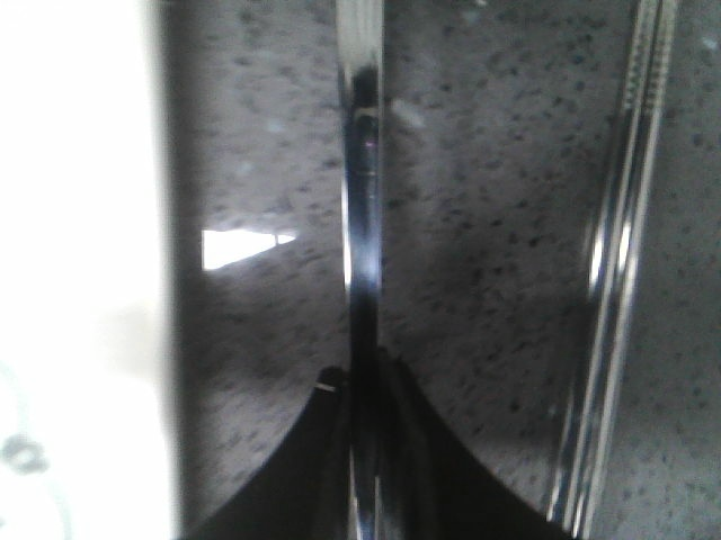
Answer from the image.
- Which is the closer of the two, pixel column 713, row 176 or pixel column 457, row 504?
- Pixel column 457, row 504.
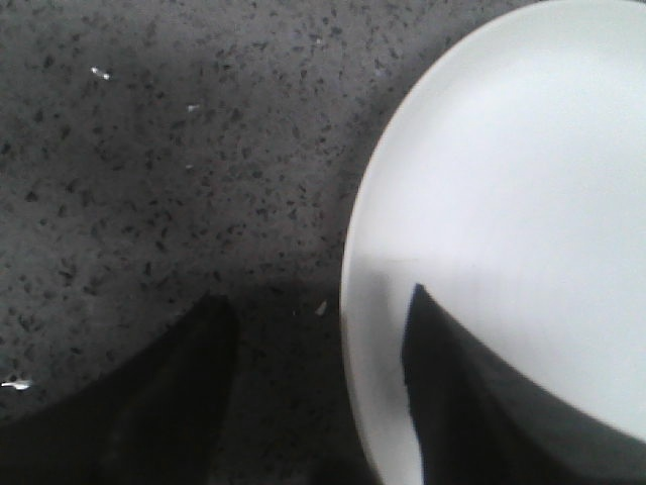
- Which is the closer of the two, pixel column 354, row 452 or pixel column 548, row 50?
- Pixel column 354, row 452.
